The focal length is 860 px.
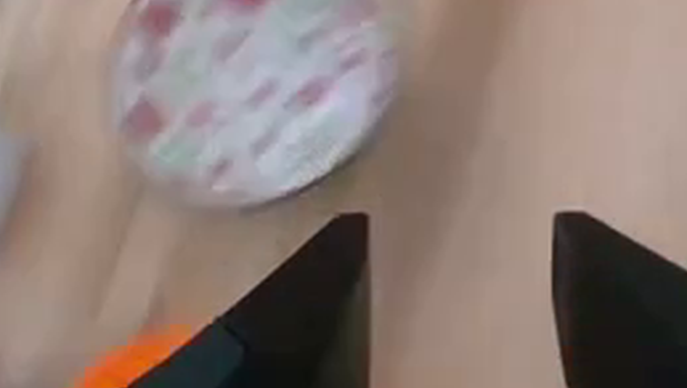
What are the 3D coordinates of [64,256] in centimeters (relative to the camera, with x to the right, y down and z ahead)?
(-12.7, 2.8, 40.4)

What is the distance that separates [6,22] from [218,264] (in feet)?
0.554

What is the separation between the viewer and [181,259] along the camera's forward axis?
0.391m

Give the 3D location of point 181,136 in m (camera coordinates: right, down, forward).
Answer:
(-0.074, -0.027, 0.397)

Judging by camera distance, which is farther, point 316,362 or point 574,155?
point 574,155

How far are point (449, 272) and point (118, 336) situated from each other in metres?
0.149

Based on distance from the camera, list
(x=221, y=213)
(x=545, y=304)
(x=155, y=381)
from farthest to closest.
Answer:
(x=221, y=213), (x=545, y=304), (x=155, y=381)

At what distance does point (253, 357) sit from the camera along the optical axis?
0.070 metres

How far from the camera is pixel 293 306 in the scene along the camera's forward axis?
8.0cm

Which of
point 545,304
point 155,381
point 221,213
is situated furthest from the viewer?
point 221,213

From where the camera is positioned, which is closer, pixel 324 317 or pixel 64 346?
pixel 324 317

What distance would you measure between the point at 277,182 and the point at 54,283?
0.113m

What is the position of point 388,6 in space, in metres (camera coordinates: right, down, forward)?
(0.021, -0.086, 0.390)

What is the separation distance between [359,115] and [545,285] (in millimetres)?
108

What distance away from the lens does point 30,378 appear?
0.397 m

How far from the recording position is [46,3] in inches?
16.88

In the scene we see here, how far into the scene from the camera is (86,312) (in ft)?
1.302

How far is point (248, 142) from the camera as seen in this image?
39.1cm

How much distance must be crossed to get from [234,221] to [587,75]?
16.8 cm

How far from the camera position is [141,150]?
0.390 metres

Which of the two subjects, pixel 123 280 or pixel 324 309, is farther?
pixel 123 280

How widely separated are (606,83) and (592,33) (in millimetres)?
24

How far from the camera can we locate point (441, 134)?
14.73 inches
